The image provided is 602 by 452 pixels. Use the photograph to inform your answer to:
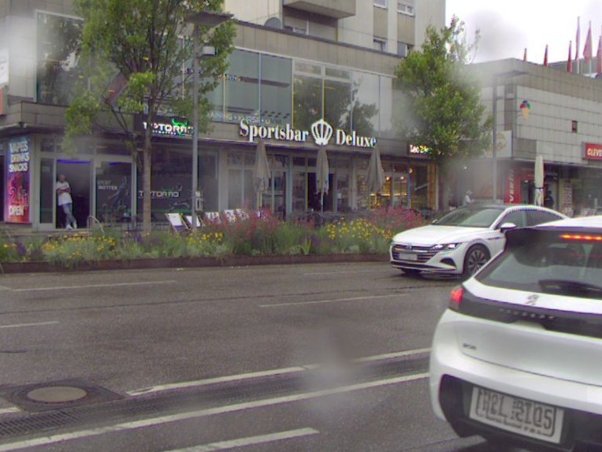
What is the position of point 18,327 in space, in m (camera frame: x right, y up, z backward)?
(-3.08, -1.07, -8.19)

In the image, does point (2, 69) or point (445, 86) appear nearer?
point (2, 69)

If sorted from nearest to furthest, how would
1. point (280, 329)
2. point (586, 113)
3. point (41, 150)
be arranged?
point (280, 329)
point (41, 150)
point (586, 113)

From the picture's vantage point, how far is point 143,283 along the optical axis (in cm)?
1252

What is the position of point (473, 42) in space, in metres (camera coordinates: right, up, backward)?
(7.01, 7.25, -32.79)

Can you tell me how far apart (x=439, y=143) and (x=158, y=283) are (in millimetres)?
22312

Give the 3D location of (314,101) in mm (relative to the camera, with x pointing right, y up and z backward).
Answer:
(610, 6007, -39131)

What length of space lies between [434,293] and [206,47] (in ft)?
57.8

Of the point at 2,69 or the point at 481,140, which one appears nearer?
the point at 2,69

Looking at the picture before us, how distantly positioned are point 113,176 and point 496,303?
78.3ft

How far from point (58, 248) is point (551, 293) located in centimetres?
1238

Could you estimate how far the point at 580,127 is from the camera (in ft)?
141

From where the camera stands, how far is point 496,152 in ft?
126

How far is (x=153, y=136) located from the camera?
27.4 m

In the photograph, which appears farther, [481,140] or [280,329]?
[481,140]

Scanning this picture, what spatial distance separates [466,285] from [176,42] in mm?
22523

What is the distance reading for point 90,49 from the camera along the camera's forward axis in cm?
2180

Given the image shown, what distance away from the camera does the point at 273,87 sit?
31.5 metres

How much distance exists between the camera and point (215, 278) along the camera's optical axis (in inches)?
529

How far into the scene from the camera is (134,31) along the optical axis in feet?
67.7

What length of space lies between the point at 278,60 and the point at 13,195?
12.5 meters

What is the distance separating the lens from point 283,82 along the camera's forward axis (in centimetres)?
3169

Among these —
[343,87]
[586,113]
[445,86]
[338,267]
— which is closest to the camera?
[338,267]
